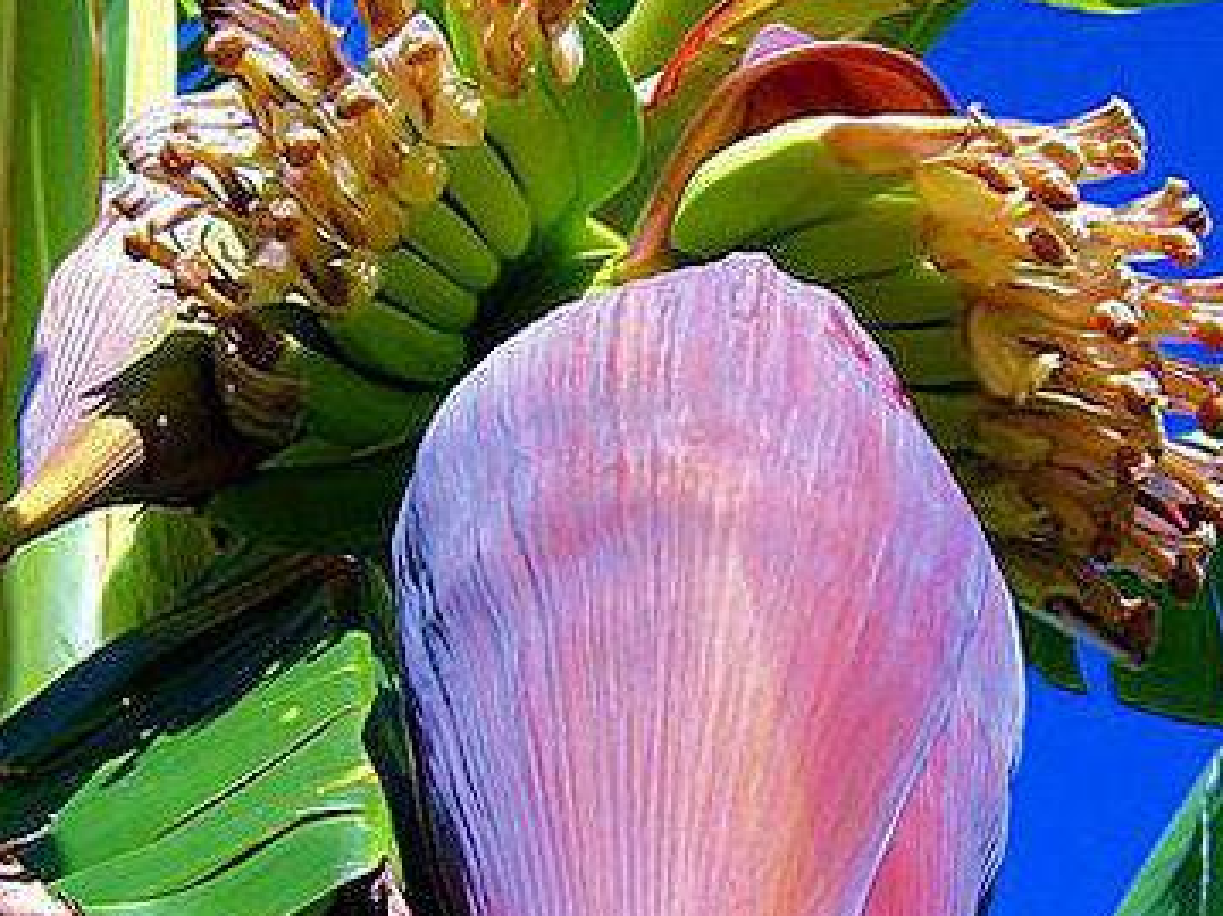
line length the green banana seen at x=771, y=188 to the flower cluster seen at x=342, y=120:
10.2 centimeters
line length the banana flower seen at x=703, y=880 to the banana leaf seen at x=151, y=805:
16.7 centimeters
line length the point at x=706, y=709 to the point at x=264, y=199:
23.3 centimeters
